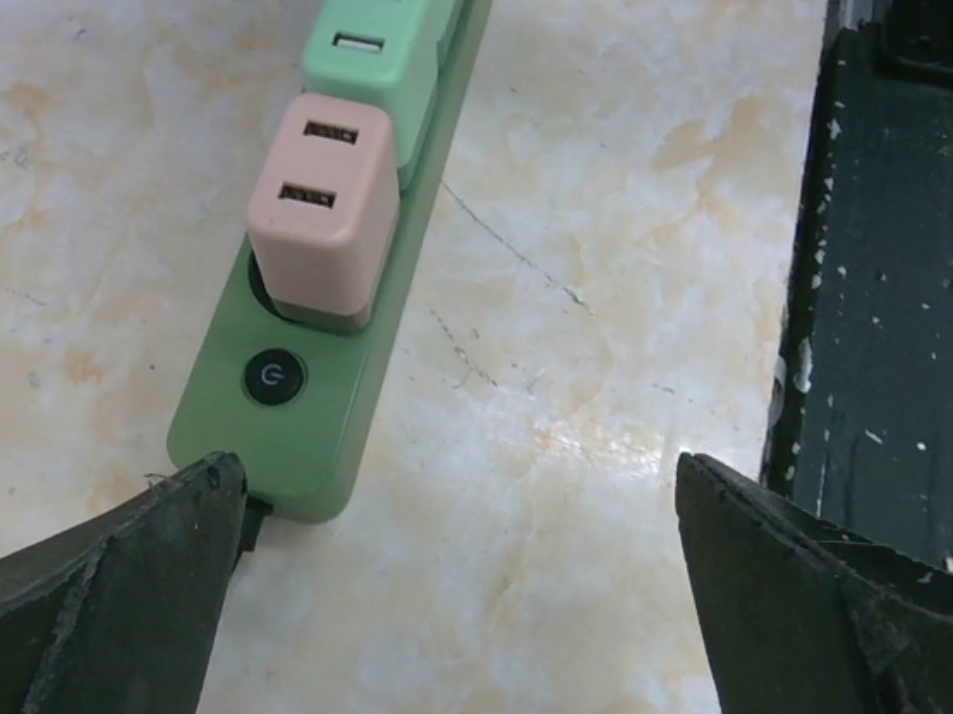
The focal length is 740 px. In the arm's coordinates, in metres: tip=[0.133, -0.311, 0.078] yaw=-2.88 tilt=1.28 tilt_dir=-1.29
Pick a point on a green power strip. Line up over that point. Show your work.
Green power strip: pixel (296, 438)
Spot straight below the gripper: (468, 541)
Gap right in the image ≈ -0.043 m
Gap up in the image ≈ 0.020 m
Image right, in the arm's axes = (cos(yaw), sin(yaw)) = (cos(-2.88), sin(-2.88)) = (-0.966, -0.259)
Image up, in the arm's axes = (-sin(yaw), cos(yaw)) = (0.259, -0.966)
Move = gap right × image right + gap up × image up = -0.043 × (-0.966, -0.259) + 0.020 × (0.259, -0.966) = (0.047, -0.008) m
Target = tip + move = (0.133, -0.311) + (0.047, -0.008) = (0.180, -0.319) m
Distance to move = √(0.047² + (-0.008)²) = 0.048 m
Already lined up (within 0.02 m)? 0.048 ≥ 0.02, so no
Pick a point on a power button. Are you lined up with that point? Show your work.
Power button: pixel (275, 368)
Spot straight below the gripper: (468, 541)
Gap right in the image ≈ -0.050 m
Gap up in the image ≈ 0.038 m
Image right, in the arm's axes = (cos(yaw), sin(yaw)) = (cos(-2.88), sin(-2.88)) = (-0.966, -0.259)
Image up, in the arm's axes = (-sin(yaw), cos(yaw)) = (0.259, -0.966)
Move = gap right × image right + gap up × image up = -0.050 × (-0.966, -0.259) + 0.038 × (0.259, -0.966) = (0.058, -0.024) m
Target = tip + move = (0.133, -0.311) + (0.058, -0.024) = (0.191, -0.335) m
Distance to move = √(0.058² + (-0.024)²) = 0.063 m
Lined up (within 0.02 m)? 0.063 ≥ 0.02, so no
